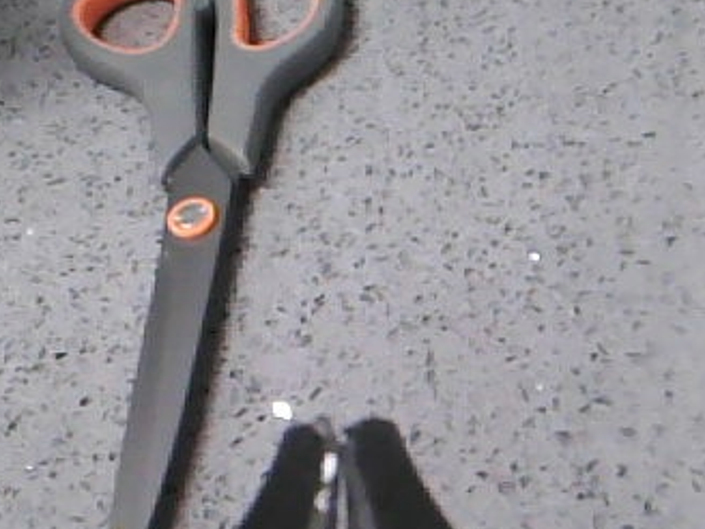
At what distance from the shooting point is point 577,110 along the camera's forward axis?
0.804 ft

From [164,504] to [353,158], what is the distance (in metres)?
0.09

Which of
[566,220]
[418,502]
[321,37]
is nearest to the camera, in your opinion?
[418,502]

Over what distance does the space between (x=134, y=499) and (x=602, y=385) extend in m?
0.09

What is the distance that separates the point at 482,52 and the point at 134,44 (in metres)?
0.10

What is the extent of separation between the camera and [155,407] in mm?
204

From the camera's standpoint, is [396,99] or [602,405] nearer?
[602,405]

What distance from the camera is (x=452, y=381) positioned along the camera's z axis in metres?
0.20

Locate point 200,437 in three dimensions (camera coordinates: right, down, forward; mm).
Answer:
(-29, 33, 204)

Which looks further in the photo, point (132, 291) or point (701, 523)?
point (132, 291)

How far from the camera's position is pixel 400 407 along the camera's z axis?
0.20 m

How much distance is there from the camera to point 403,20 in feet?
0.92

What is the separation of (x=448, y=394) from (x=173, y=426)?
52 millimetres

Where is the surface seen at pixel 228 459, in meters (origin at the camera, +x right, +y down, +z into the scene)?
(-0.023, 0.037, 0.200)

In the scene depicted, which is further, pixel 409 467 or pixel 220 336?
pixel 220 336

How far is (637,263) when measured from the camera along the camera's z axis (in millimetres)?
213

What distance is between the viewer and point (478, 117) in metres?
0.25

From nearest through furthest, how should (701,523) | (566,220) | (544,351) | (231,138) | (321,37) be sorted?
(701,523) → (544,351) → (566,220) → (231,138) → (321,37)

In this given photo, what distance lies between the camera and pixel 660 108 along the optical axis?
0.24 m

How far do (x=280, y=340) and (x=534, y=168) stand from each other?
0.07 m

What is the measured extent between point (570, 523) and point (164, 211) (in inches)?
4.70

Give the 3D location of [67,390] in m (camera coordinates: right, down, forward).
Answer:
(-0.059, 0.026, 0.218)

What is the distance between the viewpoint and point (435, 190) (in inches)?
9.29
